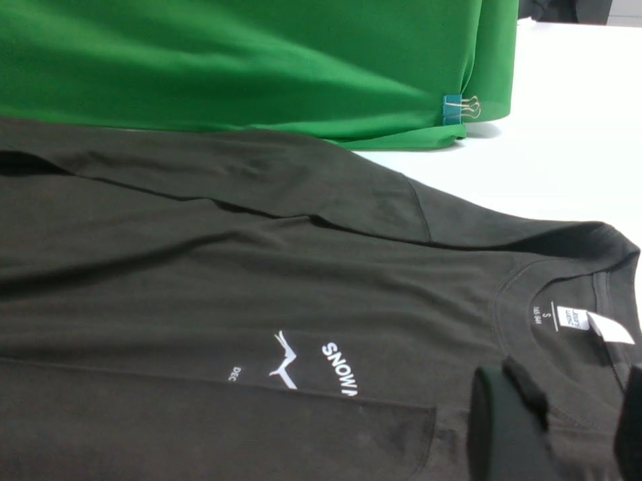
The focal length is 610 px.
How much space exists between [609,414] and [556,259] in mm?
159

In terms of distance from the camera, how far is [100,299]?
1.338 feet

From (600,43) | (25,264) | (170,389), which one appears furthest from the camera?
(600,43)

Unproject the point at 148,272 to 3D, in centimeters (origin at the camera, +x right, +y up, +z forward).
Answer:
(-12.3, -2.3, 43.9)

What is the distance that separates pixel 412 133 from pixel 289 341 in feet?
1.136

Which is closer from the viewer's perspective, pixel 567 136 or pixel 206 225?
pixel 206 225

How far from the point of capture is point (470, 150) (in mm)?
643

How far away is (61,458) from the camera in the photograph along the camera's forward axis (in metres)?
0.297

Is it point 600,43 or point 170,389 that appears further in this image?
point 600,43

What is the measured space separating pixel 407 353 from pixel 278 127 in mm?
369

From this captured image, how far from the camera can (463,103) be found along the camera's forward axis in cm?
65.9

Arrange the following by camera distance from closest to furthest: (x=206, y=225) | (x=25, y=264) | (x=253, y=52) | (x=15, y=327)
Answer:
(x=15, y=327) → (x=25, y=264) → (x=206, y=225) → (x=253, y=52)

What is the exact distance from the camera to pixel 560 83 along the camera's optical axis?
85.5 centimetres

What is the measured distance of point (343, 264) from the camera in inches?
17.60

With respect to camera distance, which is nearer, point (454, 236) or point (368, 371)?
point (368, 371)

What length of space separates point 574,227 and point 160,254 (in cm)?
31.6

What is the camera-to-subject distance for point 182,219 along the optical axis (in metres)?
0.503

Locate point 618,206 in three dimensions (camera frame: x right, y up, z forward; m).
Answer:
(0.265, 0.030, 0.533)

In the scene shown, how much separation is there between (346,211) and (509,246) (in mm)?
139

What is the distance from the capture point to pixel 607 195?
552 millimetres

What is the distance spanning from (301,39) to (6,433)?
1.522 feet

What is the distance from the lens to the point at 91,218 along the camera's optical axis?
1.661 feet

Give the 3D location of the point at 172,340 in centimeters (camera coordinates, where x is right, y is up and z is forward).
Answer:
(-9.0, -6.1, 37.4)
